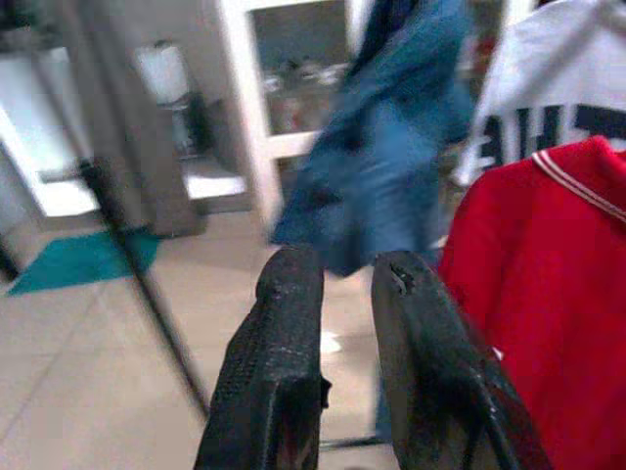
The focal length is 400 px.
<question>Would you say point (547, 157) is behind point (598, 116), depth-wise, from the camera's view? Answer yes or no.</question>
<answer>no</answer>
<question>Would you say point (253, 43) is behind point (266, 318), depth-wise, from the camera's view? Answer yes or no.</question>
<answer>yes</answer>
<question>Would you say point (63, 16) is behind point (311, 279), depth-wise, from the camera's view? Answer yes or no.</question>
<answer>yes</answer>
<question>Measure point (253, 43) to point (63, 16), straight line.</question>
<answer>about 0.573 meters</answer>
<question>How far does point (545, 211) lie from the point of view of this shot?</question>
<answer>about 0.331 meters</answer>
